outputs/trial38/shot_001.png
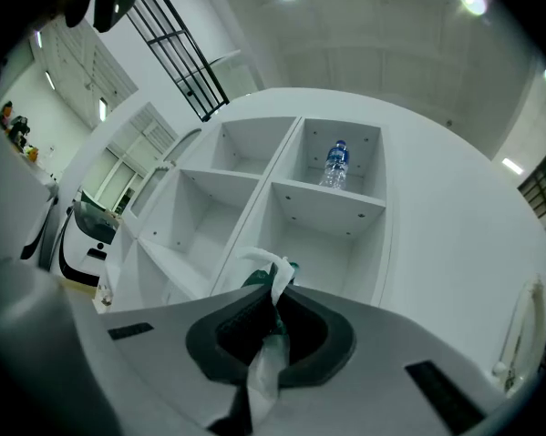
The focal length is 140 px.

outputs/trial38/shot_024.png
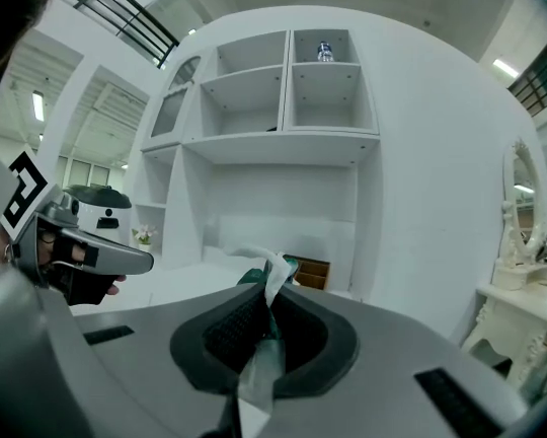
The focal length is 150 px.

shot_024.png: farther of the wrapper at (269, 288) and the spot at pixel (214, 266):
the spot at pixel (214, 266)
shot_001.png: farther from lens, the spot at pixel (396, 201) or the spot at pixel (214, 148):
the spot at pixel (214, 148)
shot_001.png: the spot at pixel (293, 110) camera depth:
95.8 cm
